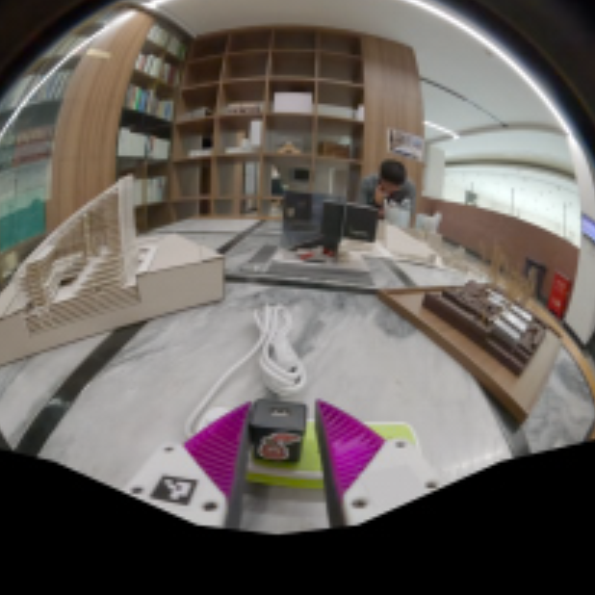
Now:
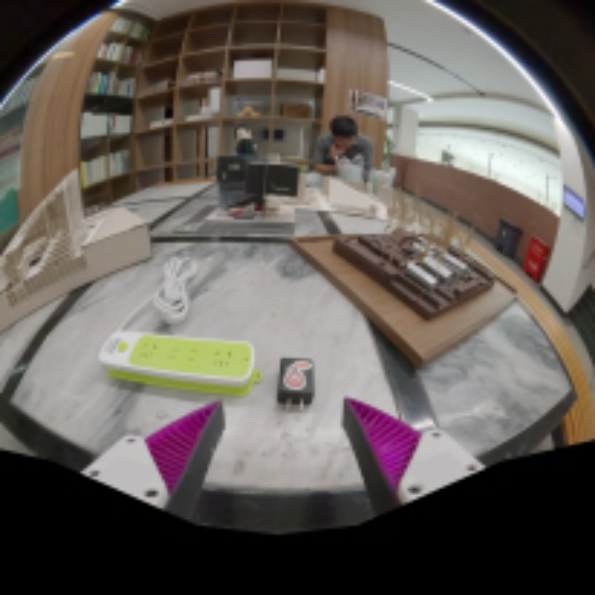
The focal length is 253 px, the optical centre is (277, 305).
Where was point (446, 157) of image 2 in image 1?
[469, 197]
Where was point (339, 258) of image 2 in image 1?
[430, 314]
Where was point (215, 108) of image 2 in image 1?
[255, 142]
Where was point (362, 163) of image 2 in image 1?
[409, 207]
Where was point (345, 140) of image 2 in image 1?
[393, 185]
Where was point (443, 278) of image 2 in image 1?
[522, 333]
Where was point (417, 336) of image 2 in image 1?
[516, 393]
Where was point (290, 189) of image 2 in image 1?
[368, 234]
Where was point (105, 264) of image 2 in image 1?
[165, 301]
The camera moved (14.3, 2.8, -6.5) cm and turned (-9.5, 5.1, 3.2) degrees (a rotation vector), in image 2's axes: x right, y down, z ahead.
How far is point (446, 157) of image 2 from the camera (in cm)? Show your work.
Same point in image 1: (469, 197)
Lens distortion: too large to triangulate
Estimated depth ≈ 457.6 cm
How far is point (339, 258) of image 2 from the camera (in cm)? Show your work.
Same point in image 1: (430, 314)
Lens distortion: too large to triangulate
Estimated depth ≈ 56.2 cm
